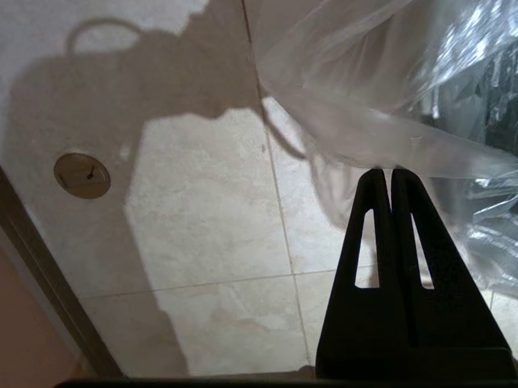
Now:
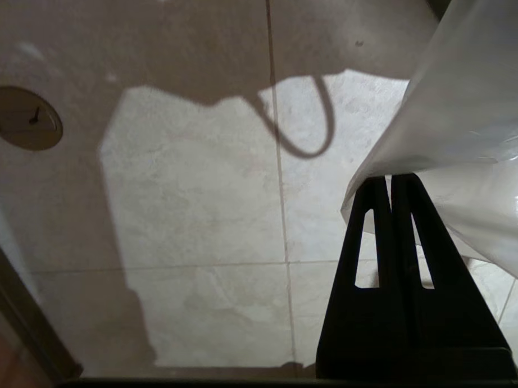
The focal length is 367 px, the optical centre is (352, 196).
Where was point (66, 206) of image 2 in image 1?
[113, 240]
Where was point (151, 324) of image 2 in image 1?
[184, 336]
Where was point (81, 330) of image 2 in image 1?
[128, 345]
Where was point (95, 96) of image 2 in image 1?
[133, 153]
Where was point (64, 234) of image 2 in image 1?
[113, 264]
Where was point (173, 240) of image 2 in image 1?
[198, 262]
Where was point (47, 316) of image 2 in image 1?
[101, 334]
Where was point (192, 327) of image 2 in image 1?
[218, 337]
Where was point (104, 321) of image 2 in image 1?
[146, 336]
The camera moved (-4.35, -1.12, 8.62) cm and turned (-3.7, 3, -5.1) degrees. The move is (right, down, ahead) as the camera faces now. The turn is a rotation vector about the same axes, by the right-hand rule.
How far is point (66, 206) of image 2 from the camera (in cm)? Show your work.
Match in image 1: (113, 240)
Lens distortion: small
Without the rotation = (113, 240) rotated by (3.7, -3, 5.1) degrees = (84, 194)
Shift in x = 84 - 66 = 18 px
Pixels from centre = 84 - 352 = -268 px
Depth = (focal length · move right - pixels from centre · move ahead) / shift = (367 · (-4.35) - (-268) · 8.62) / 18 = (-1596.45 - (-2310.16)) / 18 = 713.71 / 18 = 39.7 cm
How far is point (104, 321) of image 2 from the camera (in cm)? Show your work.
Match in image 1: (146, 336)
Lens distortion: small
Without the rotation = (146, 336) rotated by (3.7, -3, 5.1) degrees = (114, 294)
Shift in y = 294 - 321 = -27 px
Pixels from centre = 294 - 196 = 98 px
Depth = (focal length · move down - pixels from centre · move ahead) / shift = (367 · (-1.12) - 98 · 8.62) / (-27) = (-411.04 - 844.76) / (-27) = -1255.8 / (-27) = 46.5 cm
